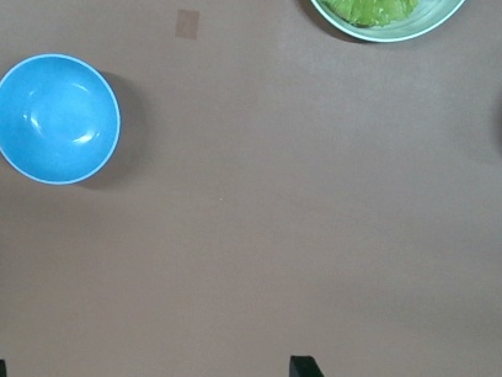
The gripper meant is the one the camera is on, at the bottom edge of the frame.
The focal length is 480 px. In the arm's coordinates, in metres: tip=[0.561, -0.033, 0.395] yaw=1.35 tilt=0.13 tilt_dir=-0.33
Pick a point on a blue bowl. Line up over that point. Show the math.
Blue bowl: at (55, 112)
Where the gripper would land: (176, 164)
Gap right in the image ≈ -0.136 m
Gap up in the image ≈ 0.063 m
Image right, in the arm's axes = (cos(yaw), sin(yaw)) = (cos(1.35), sin(1.35)) = (0.219, 0.976)
Image up, in the arm's axes = (-sin(yaw), cos(yaw)) = (-0.976, 0.219)
Move = gap right × image right + gap up × image up = -0.136 × (0.219, 0.976) + 0.063 × (-0.976, 0.219) = (-0.091, -0.119) m
Goal = tip + move = (0.561, -0.033) + (-0.091, -0.119) = (0.470, -0.152) m
Distance to move = √((-0.091)² + (-0.119)²) = 0.150 m
Lined up to begin with (within 0.02 m)? 0.150 ≥ 0.02, so no
